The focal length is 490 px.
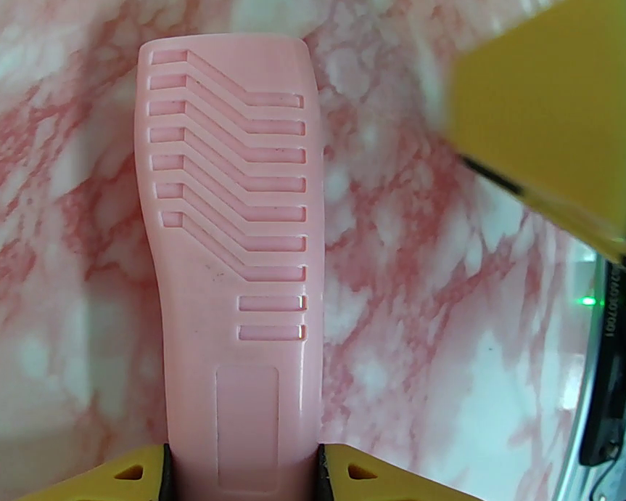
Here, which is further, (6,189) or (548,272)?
(548,272)

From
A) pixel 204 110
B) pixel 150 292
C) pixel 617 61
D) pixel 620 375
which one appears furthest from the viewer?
pixel 620 375

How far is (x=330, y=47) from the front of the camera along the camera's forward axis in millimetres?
133

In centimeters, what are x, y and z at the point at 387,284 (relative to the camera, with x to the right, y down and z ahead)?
(2.2, 1.0, 14.1)

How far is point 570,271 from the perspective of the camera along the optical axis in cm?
21.4

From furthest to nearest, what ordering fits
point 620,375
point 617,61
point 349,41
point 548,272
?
point 620,375, point 548,272, point 349,41, point 617,61

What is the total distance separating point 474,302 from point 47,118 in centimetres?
14.3

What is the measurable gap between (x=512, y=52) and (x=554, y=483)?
24.0 centimetres

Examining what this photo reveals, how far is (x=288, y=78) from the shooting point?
83 millimetres

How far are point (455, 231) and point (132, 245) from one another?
106 mm

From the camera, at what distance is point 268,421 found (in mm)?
81

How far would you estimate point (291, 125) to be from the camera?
0.272 ft

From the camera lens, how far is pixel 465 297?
16.2 centimetres

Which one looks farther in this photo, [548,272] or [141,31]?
[548,272]

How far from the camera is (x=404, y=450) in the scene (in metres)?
0.145

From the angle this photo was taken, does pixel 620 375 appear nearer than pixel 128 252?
No

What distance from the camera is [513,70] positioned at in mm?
64

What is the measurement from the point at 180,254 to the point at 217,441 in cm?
3.4

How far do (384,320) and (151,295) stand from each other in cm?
6.8

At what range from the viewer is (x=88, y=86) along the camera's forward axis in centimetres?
9.4

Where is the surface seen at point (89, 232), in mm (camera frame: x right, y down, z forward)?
(-46, -3, 94)

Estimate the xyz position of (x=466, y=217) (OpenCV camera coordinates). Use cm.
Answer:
(5.4, -1.1, 16.4)

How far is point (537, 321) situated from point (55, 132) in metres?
0.191
